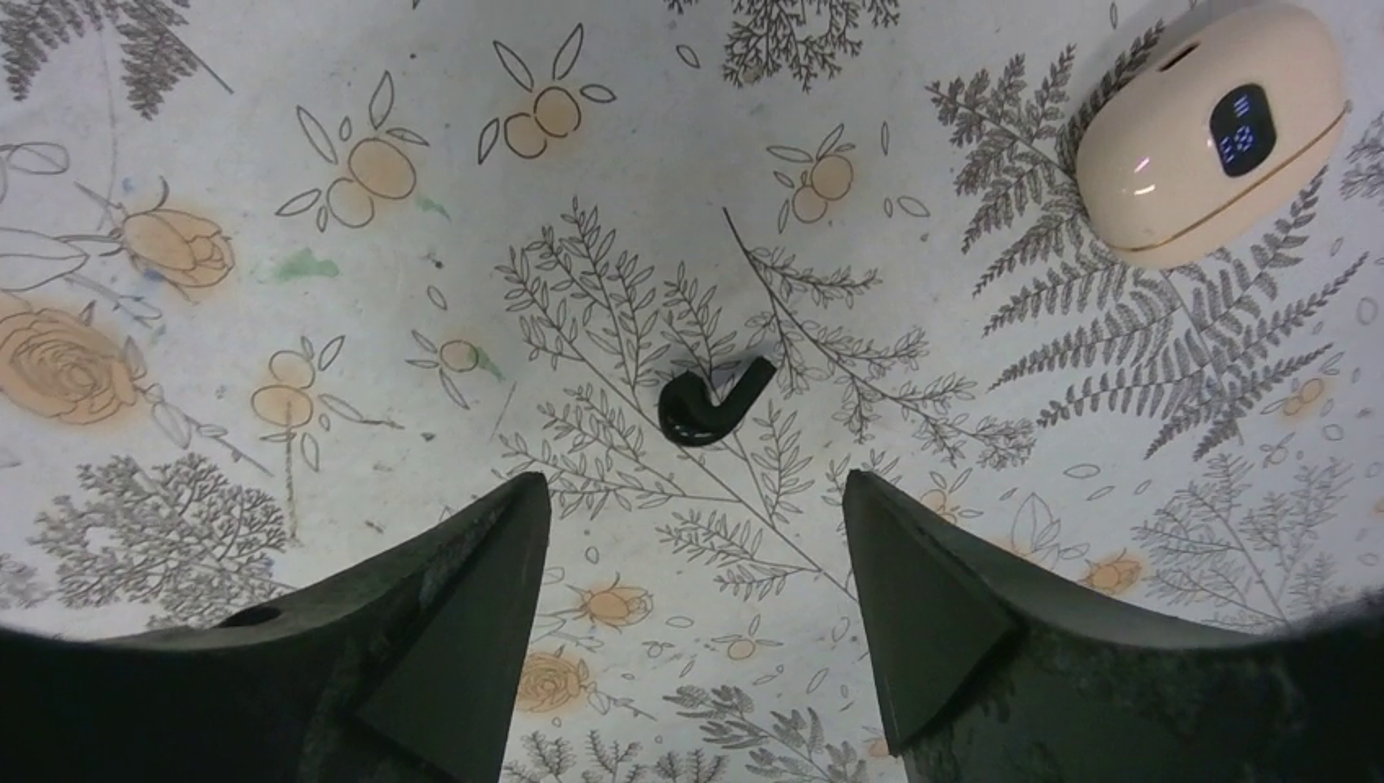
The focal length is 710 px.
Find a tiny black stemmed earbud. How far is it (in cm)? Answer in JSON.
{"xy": [699, 423], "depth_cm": 17.6}
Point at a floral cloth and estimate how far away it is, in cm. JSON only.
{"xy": [390, 227], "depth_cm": 14.7}
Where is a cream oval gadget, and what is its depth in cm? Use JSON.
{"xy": [1213, 137], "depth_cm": 14.4}
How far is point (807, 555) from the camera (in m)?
0.213
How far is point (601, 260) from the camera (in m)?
0.158
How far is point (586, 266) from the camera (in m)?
0.158
